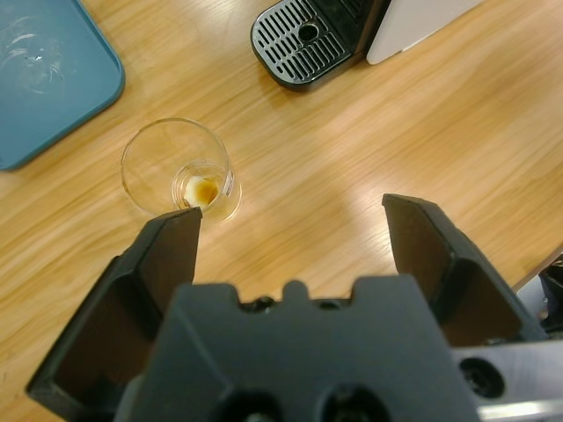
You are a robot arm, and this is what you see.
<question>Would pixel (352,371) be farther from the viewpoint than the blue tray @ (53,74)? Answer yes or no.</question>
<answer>no</answer>
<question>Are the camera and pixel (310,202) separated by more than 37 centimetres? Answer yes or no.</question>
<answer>no</answer>
